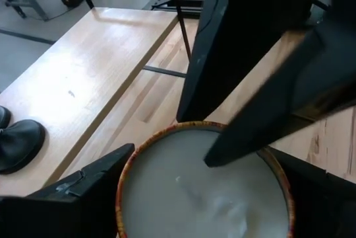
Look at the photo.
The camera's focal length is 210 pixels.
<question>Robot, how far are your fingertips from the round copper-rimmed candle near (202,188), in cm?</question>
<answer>3.4 centimetres</answer>
